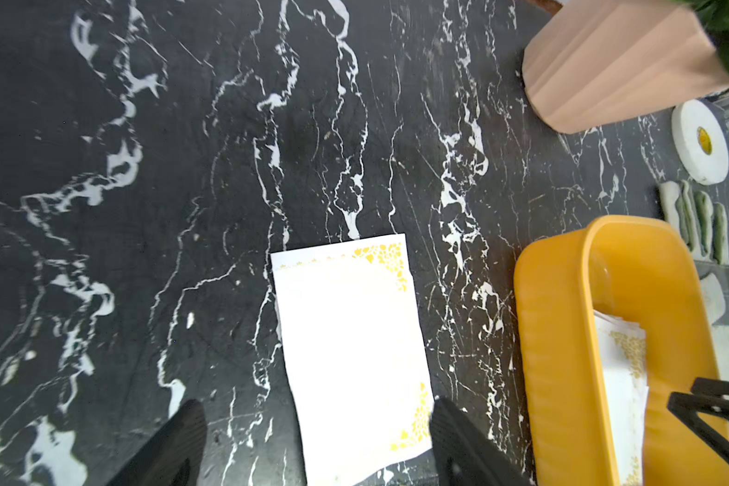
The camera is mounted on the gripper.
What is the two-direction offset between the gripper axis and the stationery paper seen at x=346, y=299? 1.8 centimetres to the right, 4.1 centimetres down
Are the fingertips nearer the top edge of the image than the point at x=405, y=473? yes
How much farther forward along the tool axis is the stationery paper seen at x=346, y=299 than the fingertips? ~11.0 centimetres
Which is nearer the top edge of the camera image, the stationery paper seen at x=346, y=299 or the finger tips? the stationery paper seen at x=346, y=299
